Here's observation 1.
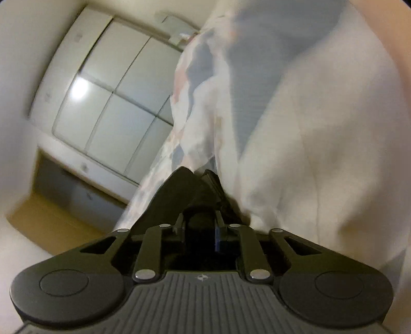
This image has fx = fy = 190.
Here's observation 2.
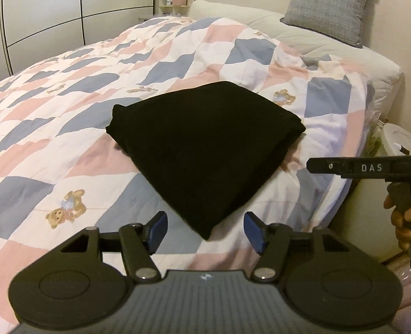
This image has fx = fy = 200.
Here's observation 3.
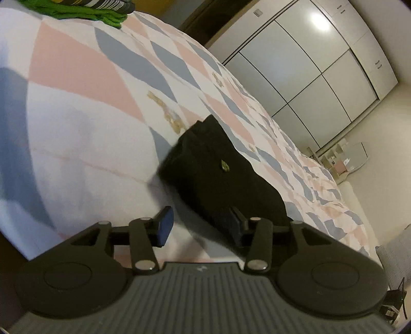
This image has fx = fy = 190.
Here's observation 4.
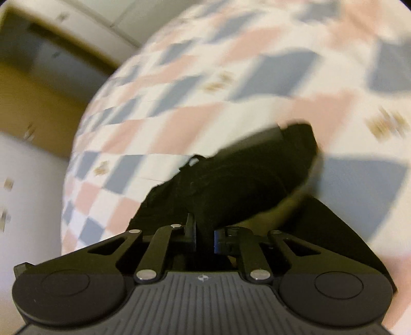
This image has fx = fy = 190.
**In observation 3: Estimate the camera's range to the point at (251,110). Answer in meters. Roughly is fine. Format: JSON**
{"value_m": 0.9}

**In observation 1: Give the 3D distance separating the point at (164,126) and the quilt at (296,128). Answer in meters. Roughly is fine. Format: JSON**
{"value_m": 2.2}

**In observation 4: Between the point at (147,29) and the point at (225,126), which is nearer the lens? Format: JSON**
{"value": "point at (225,126)"}

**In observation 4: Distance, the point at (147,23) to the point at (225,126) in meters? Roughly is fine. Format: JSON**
{"value_m": 1.7}

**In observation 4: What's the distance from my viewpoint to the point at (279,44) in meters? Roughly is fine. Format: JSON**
{"value_m": 0.3}

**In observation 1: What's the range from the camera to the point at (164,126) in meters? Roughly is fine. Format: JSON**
{"value_m": 2.2}

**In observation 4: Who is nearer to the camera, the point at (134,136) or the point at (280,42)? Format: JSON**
{"value": "point at (280,42)"}

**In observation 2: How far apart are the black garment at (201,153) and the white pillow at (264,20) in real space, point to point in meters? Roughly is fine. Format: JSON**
{"value_m": 1.0}

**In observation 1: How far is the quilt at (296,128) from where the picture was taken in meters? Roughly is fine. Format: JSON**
{"value_m": 0.1}

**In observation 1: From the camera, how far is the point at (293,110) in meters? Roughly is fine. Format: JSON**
{"value_m": 0.1}

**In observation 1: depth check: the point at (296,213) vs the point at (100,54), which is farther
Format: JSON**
{"value": "point at (100,54)"}

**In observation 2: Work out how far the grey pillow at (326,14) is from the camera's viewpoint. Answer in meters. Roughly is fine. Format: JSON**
{"value_m": 0.6}

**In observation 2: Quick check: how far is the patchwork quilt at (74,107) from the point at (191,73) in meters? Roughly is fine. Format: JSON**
{"value_m": 0.3}

